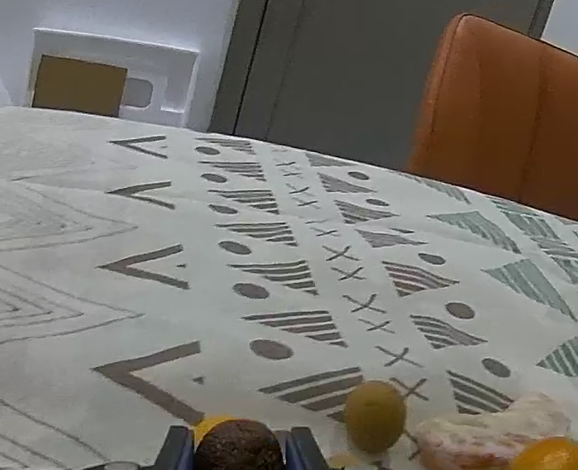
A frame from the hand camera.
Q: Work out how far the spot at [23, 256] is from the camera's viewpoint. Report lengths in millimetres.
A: About 282mm.
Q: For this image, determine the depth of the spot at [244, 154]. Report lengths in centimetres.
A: About 47.7cm.
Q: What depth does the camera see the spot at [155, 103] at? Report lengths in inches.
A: About 65.5in.
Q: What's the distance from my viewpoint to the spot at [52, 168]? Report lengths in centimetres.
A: About 37.8cm.
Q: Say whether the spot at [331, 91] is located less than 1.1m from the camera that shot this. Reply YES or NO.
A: NO.
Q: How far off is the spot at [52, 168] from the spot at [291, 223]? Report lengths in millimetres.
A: About 159mm.
